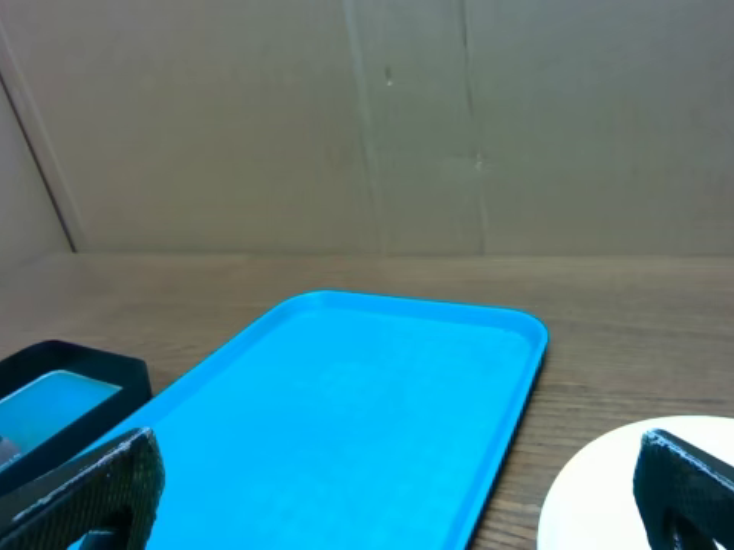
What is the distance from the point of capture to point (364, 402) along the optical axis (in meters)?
0.401

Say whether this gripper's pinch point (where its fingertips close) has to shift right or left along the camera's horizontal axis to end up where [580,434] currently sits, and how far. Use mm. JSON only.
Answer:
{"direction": "right", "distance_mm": 139}

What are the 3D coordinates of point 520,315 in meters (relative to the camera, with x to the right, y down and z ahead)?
(0.142, 0.037, 0.449)

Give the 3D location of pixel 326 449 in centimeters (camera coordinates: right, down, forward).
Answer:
(-2.9, 12.6, 36.0)

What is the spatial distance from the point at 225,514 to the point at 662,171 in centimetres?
51.4

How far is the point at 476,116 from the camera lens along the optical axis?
0.565 metres

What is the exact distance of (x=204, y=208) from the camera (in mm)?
814

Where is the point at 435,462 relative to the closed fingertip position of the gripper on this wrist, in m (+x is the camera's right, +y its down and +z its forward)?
(0.040, 0.091, 0.234)

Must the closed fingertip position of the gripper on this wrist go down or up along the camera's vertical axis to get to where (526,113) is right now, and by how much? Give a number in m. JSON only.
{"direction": "up", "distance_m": 0.214}

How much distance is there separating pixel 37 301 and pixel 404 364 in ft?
2.050

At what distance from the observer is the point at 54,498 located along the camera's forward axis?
2.75 inches

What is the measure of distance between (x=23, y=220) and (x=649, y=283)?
3.474 feet

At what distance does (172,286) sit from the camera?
2.392ft

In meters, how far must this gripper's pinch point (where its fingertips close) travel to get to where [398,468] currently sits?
0.254

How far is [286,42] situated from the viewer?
630mm

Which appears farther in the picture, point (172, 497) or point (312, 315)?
point (312, 315)

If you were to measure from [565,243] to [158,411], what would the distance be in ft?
1.529

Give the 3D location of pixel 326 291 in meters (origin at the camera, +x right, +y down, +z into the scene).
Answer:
(-0.045, 0.018, 0.569)

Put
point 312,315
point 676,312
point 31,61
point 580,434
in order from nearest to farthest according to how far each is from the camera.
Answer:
point 580,434
point 676,312
point 312,315
point 31,61

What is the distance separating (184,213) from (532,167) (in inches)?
22.26

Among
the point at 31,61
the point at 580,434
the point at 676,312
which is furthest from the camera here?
the point at 31,61

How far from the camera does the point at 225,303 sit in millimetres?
637

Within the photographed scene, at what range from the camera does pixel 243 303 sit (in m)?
0.632

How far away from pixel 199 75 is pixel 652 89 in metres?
0.578

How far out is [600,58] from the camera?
48.7 cm

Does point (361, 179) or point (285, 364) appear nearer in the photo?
point (285, 364)

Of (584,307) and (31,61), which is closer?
(584,307)
